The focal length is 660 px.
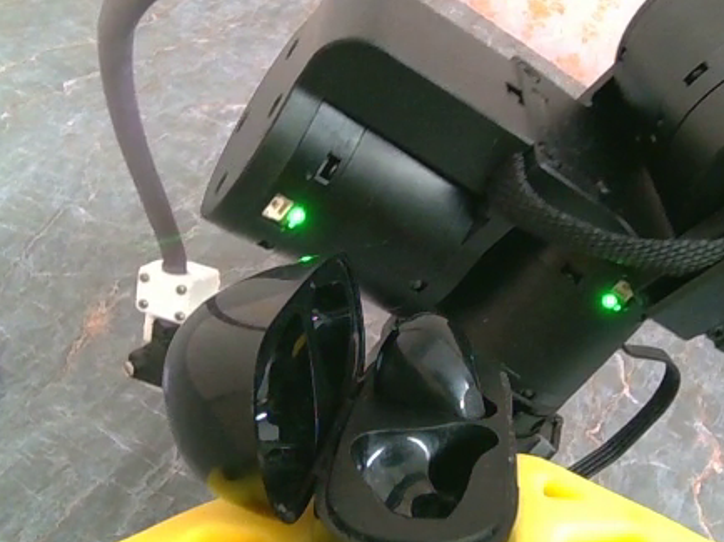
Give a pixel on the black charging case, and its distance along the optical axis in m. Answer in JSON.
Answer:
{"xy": [422, 462], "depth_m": 0.076}

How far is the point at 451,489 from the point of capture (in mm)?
75

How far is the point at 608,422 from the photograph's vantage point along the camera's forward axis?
38.1 centimetres

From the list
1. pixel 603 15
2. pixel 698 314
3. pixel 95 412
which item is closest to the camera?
pixel 698 314

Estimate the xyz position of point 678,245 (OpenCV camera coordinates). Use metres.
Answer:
(0.066, -0.005, 0.132)

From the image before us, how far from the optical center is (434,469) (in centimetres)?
7.6

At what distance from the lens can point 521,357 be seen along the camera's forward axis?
0.177 metres

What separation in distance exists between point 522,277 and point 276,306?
112 mm

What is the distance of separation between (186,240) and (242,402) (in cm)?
34.9

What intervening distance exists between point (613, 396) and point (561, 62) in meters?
0.495

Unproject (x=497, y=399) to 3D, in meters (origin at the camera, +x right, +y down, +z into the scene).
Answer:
(0.018, 0.017, 0.085)

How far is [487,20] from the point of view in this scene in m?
0.741

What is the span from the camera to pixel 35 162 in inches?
16.07

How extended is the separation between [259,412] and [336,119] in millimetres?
90

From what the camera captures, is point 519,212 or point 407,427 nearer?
point 407,427

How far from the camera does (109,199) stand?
40.3cm

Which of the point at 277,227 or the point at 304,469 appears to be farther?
the point at 277,227

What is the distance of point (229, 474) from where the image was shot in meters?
0.062
